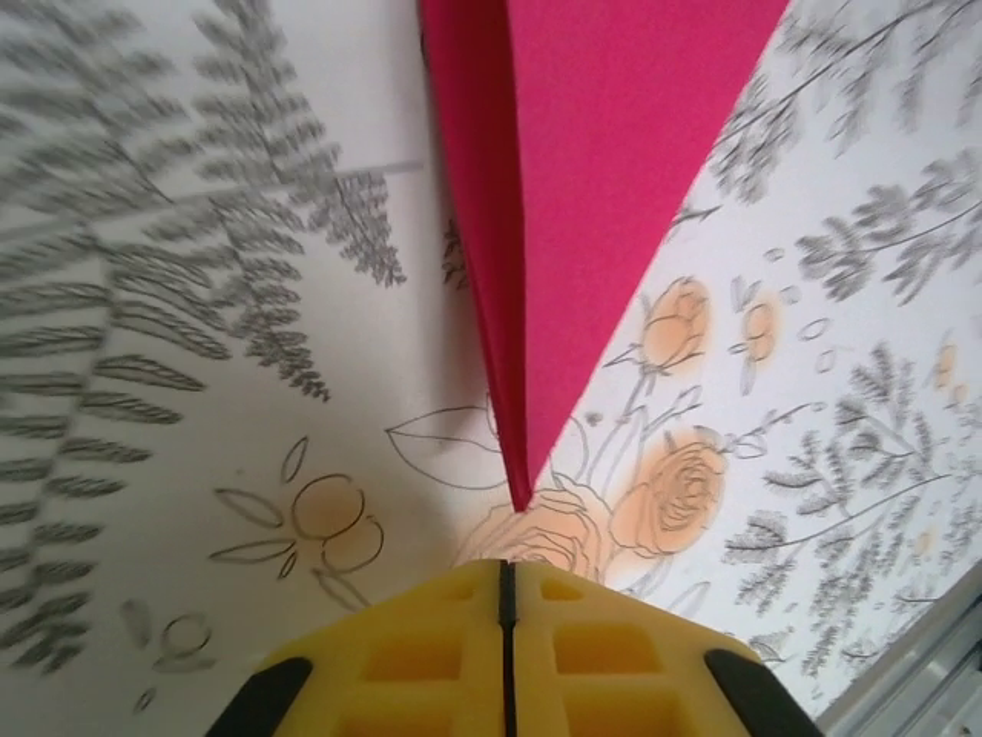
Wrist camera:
Question: Am I closer to the sheet at (250, 436) or to the paper at (608, 95)?
Answer: sheet

